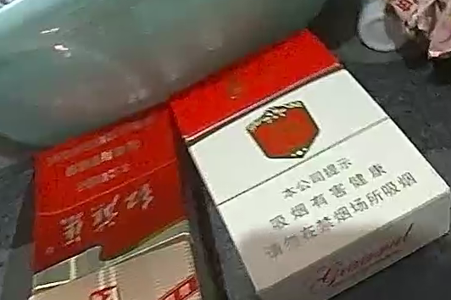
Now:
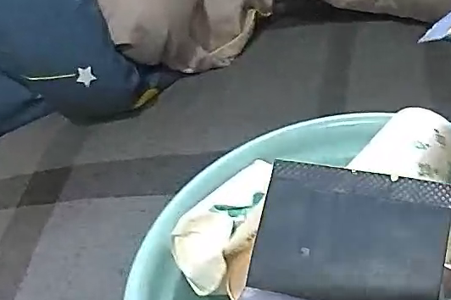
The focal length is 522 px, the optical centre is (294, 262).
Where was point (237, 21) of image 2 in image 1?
out of view
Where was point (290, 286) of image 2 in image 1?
moved
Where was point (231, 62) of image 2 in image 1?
out of view
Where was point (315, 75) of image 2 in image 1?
out of view
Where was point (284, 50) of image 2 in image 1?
out of view
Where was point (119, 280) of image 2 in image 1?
out of view
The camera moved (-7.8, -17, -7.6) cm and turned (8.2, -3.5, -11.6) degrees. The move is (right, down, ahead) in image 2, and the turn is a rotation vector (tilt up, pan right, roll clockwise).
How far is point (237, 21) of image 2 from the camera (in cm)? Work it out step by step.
In image 1: out of view, so can't triangulate
Estimated depth ≈ 59.3 cm
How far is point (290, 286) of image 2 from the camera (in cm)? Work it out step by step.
In image 1: it moved, so can't triangulate
Estimated depth ≈ 13.1 cm
